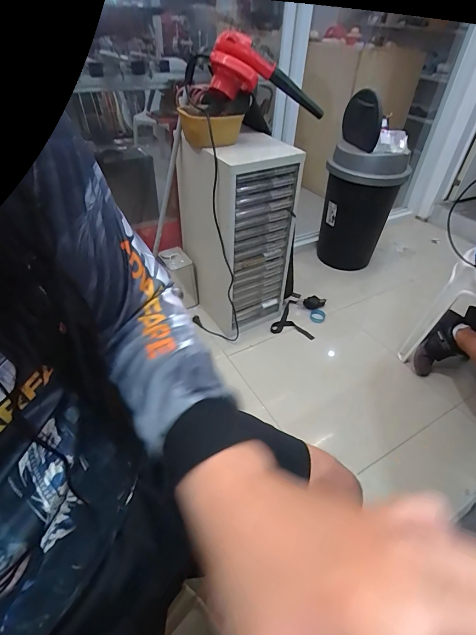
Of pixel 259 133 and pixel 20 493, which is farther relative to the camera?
pixel 259 133

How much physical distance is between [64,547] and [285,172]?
112.9cm

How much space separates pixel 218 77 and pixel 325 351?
41.99 inches

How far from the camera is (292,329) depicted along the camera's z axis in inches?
60.29

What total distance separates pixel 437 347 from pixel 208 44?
1.591 meters

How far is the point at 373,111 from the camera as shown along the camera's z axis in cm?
149.3

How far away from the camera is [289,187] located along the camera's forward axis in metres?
1.189

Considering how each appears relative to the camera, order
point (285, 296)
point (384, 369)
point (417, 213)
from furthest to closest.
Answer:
point (417, 213), point (285, 296), point (384, 369)

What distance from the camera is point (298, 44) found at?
129.0 centimetres

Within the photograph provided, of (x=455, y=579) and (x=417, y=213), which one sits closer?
(x=455, y=579)

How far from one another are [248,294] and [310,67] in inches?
74.31

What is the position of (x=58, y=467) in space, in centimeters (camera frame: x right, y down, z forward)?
(-14.7, 12.3, 28.6)

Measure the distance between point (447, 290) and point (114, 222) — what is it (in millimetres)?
1255

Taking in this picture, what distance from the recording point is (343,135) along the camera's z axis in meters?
1.680

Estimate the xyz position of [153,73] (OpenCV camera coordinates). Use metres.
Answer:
(-0.345, -0.999, 1.429)

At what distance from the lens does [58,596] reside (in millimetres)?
293

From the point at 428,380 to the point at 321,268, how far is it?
874 mm

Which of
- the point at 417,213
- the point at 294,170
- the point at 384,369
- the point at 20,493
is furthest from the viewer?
the point at 417,213

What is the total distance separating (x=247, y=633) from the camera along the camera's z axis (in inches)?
6.65

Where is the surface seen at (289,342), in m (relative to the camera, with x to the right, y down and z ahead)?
(0.226, 0.111, 1.519)

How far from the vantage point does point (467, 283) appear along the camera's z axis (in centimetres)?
111.3

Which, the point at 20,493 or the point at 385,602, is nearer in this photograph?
the point at 385,602

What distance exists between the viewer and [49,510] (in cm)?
27.0
